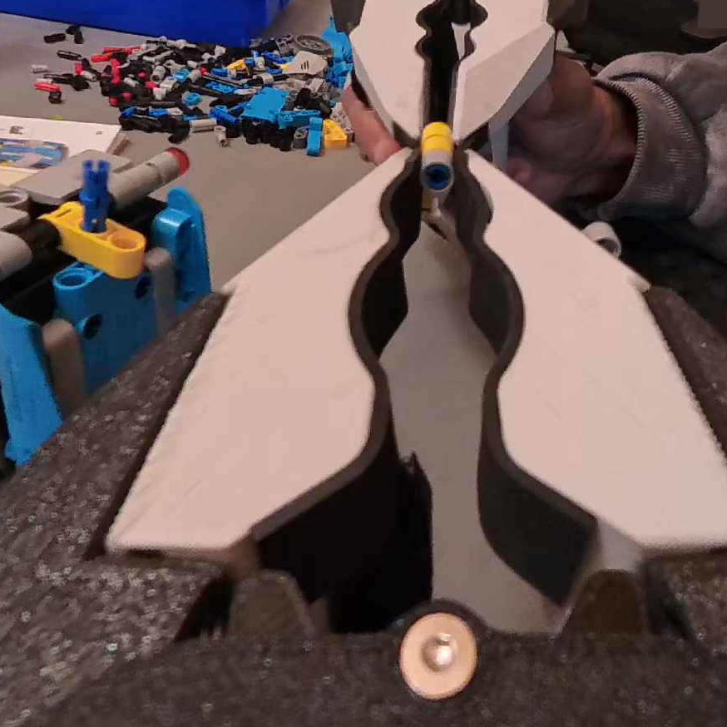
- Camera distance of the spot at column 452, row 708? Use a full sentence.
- The distance between the lens and the spot at column 452, row 708 is 0.058 m.
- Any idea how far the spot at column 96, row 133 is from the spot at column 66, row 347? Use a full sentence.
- The Euclidean distance from the spot at column 96, row 133 to the spot at column 66, row 347 measures 0.297 m.
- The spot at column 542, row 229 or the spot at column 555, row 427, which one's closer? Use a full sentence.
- Depth-wise, of the spot at column 555, row 427 and the spot at column 542, row 229, the nearer is the spot at column 555, row 427.
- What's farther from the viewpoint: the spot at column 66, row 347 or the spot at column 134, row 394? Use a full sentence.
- Of the spot at column 66, row 347 and the spot at column 134, row 394, the more remote from the camera is the spot at column 66, row 347.
